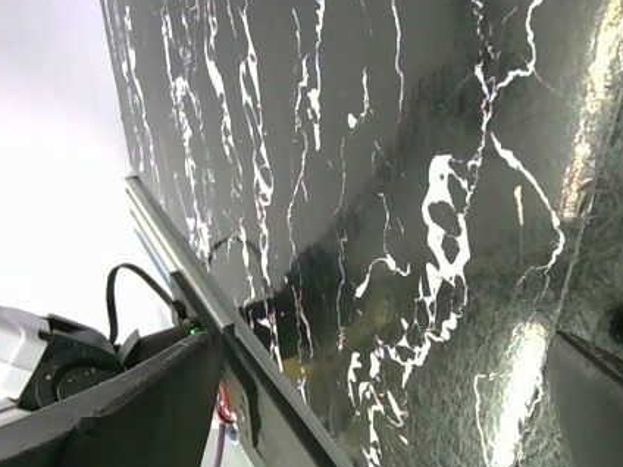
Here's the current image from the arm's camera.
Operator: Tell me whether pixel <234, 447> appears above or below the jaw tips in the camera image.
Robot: below
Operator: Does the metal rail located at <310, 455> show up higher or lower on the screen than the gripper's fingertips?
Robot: lower
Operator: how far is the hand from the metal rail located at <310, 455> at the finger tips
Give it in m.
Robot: 0.258 m
